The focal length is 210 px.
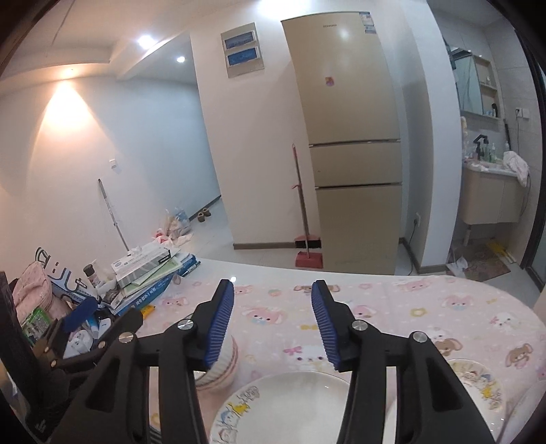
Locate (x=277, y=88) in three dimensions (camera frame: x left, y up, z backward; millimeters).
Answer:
(-39, 1094, -1352)

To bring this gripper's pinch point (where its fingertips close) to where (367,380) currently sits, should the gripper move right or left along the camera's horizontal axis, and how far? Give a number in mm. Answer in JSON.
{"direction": "right", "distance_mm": 31}

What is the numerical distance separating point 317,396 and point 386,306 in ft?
0.700

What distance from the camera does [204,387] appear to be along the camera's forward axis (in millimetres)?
195

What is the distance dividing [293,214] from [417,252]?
3.573 feet

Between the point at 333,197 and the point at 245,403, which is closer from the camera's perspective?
the point at 245,403

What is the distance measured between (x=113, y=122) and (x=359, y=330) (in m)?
2.855

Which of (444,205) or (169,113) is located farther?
(169,113)

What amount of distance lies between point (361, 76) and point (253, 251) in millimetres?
1732

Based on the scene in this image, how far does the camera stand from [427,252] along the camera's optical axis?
120.8 cm

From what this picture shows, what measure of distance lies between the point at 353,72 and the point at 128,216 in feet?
8.330

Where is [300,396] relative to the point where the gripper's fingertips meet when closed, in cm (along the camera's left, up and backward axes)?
(-3.8, -19.6, -9.5)

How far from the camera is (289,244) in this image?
6.313 feet

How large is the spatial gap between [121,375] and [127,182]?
8.739 feet

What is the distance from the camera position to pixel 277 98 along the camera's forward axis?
4.559 ft

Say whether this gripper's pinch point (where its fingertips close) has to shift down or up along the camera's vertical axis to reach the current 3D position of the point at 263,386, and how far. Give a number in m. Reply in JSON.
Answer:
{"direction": "down", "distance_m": 0.178}

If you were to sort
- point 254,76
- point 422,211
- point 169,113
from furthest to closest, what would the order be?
1. point 169,113
2. point 254,76
3. point 422,211

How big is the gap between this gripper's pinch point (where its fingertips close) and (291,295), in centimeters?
31.7

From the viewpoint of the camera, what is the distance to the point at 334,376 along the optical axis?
0.738 feet

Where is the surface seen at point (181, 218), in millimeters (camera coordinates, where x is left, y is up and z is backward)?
(1309, 172, -2800)

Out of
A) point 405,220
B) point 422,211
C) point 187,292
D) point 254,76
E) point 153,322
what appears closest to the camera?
point 153,322

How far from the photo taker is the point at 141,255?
21.21 inches

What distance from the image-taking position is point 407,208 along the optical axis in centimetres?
150.9

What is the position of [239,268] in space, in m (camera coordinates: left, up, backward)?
(0.090, -0.103, -0.553)

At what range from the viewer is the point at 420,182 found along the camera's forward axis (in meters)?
1.208

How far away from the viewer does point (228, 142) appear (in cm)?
166.8
